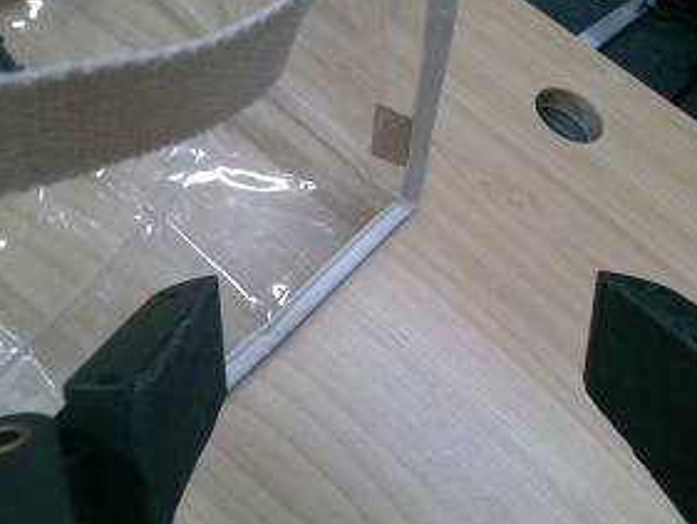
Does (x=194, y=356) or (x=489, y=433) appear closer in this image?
(x=194, y=356)

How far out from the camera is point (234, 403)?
0.216 meters

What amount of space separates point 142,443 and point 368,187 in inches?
9.05

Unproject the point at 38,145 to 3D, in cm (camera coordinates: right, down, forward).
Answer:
(-4.3, -1.6, 7.5)

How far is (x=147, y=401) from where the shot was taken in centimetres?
6.6

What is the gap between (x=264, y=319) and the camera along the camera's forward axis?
9.25 inches

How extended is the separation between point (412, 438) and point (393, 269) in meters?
0.080

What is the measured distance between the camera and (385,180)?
280mm

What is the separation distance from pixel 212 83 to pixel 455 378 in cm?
18.6

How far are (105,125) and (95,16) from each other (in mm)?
278

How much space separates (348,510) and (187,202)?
154 mm

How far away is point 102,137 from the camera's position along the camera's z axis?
3.19 inches

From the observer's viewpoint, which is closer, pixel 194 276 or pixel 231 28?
pixel 231 28

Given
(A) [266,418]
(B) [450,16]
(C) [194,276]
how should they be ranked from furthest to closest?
(C) [194,276], (A) [266,418], (B) [450,16]

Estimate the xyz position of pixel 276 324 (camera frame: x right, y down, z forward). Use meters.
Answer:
(-0.030, 0.026, 0.227)

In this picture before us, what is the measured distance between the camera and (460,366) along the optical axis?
24.4 centimetres

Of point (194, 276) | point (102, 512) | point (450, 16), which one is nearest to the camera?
point (102, 512)

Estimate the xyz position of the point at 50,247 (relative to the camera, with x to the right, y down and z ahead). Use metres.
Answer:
(-0.127, -0.006, 0.232)

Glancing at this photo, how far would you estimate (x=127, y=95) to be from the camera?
77 millimetres

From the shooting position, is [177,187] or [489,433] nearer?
[489,433]

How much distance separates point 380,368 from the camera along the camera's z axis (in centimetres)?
23.6

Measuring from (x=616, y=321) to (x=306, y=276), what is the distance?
17.3cm

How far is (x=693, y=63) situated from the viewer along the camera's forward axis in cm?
164.3
